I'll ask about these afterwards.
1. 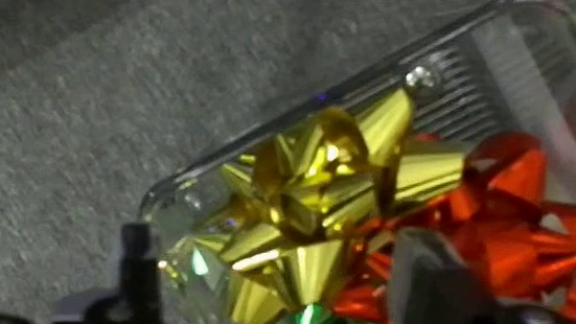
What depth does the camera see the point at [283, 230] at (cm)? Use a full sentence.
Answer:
Along the camera's viewing axis, the point at [283, 230] is 17.4 centimetres out.
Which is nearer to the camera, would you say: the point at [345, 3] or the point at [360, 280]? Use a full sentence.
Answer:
Comparing the point at [345, 3] and the point at [360, 280], the smaller distance from the camera belongs to the point at [360, 280].
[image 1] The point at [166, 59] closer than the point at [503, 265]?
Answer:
No.
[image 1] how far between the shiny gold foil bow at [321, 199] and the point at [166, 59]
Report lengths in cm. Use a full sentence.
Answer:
The distance from the shiny gold foil bow at [321, 199] to the point at [166, 59] is 9.4 centimetres.
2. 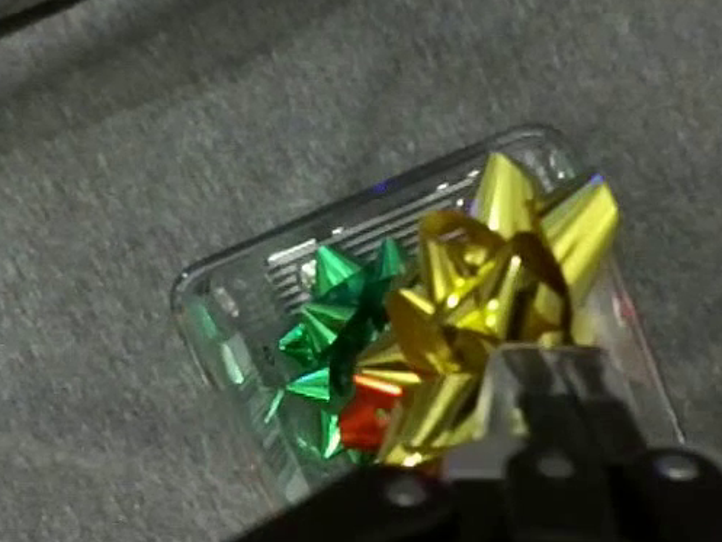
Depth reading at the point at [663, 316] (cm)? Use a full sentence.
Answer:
The point at [663, 316] lies at roughly 32.6 centimetres from the camera.
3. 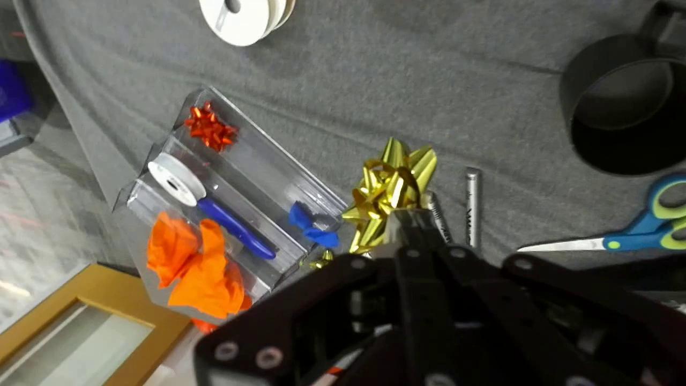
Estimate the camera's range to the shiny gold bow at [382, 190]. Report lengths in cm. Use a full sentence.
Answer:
Relative to the camera, the shiny gold bow at [382, 190] sits at a depth of 17.9 centimetres.
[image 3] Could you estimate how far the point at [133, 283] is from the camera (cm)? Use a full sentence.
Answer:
Relative to the camera, the point at [133, 283] sits at a depth of 243.3 centimetres.
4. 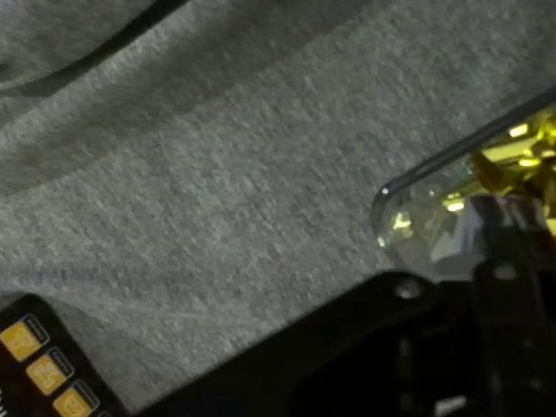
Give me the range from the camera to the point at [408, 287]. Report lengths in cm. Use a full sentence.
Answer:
Measured from the camera, the point at [408, 287] is 11.9 centimetres away.
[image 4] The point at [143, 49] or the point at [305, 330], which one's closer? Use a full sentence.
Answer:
Of the point at [305, 330] and the point at [143, 49], the one in front from the camera's view is the point at [305, 330].
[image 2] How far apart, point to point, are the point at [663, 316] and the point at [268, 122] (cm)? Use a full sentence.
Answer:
The estimated distance from the point at [268, 122] to the point at [663, 316] is 13.4 centimetres.
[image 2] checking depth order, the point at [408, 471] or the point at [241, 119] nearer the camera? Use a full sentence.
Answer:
Weighing the point at [408, 471] against the point at [241, 119] for camera distance, the nearer is the point at [408, 471].
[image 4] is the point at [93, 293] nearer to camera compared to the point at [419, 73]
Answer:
No.
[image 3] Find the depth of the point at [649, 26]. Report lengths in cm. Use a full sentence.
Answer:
The point at [649, 26] is at a depth of 31.7 centimetres.
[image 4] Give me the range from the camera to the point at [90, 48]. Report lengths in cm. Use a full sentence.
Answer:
The depth at the point at [90, 48] is 24.7 centimetres.
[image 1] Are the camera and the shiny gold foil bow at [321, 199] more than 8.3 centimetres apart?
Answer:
Yes.
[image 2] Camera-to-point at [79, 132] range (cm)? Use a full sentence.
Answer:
As far as I can tell, the point at [79, 132] is 32.5 centimetres from the camera.
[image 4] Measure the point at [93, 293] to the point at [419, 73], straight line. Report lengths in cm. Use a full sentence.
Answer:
Going straight from the point at [93, 293] to the point at [419, 73] covers 16.5 centimetres.
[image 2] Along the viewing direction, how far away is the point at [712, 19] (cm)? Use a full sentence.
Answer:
The depth of the point at [712, 19] is 30.8 centimetres.
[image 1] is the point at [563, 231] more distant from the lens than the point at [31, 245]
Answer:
No.
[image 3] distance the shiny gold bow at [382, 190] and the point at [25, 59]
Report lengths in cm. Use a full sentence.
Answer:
The segment joining the shiny gold bow at [382, 190] and the point at [25, 59] has a length of 210.0 centimetres.
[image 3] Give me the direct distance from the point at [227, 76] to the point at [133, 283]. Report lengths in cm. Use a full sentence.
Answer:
The distance separating the point at [227, 76] and the point at [133, 283] is roughly 235.8 centimetres.
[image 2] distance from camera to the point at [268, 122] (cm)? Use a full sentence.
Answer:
Seen from the camera, the point at [268, 122] lies at a depth of 32.1 centimetres.
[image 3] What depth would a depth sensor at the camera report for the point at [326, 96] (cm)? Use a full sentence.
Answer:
The distance from the camera to the point at [326, 96] is 46.1 centimetres.
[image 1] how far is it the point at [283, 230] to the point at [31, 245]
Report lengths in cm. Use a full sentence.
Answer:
Taking depth into account, the point at [283, 230] and the point at [31, 245] are 12.7 centimetres apart.
